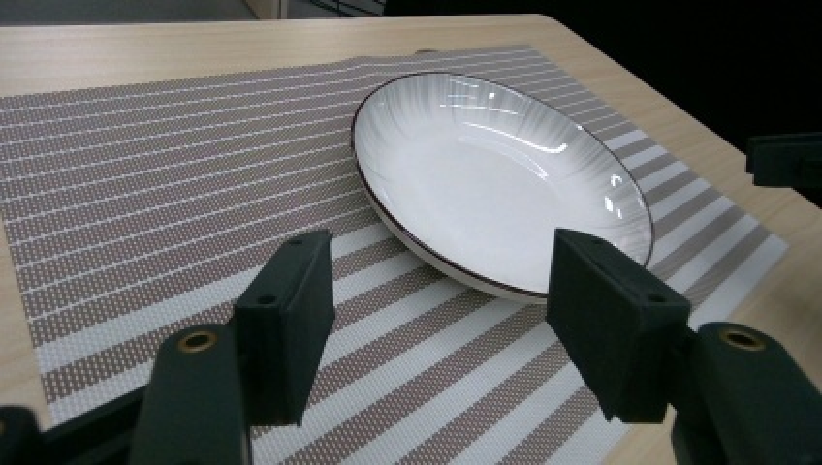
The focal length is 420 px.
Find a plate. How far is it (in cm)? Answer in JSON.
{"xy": [495, 175], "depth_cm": 28.3}
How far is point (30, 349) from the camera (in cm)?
15.1
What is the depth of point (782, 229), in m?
0.348
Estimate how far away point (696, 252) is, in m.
0.295
